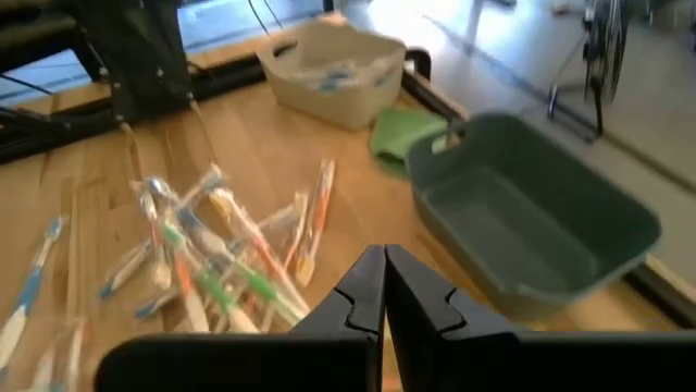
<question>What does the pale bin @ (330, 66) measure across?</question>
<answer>Roughly 21.8 cm.</answer>
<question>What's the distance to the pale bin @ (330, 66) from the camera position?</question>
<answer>It's about 54.5 cm away.</answer>
